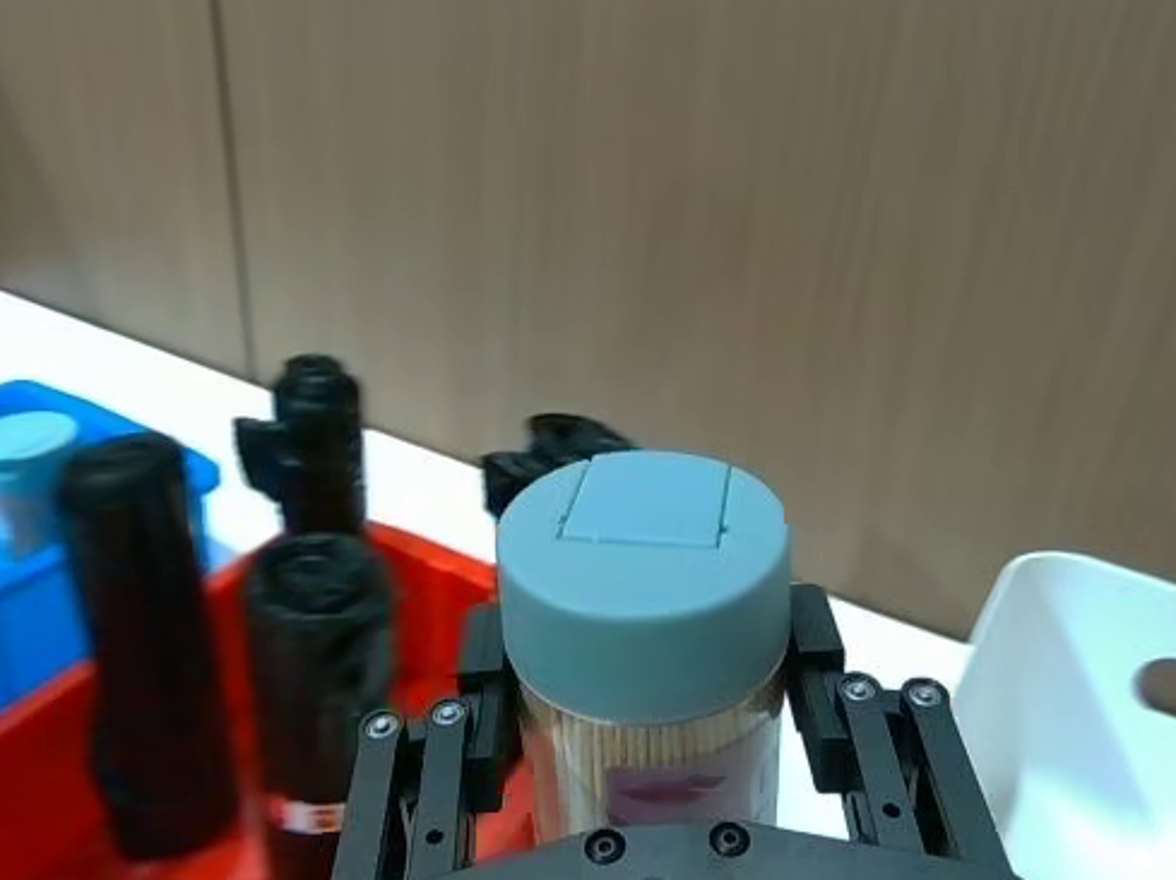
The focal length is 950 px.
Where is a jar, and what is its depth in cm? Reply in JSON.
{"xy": [643, 561], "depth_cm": 13.8}
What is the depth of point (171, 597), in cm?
32.0
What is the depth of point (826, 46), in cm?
43.9
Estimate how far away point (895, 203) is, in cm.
44.7
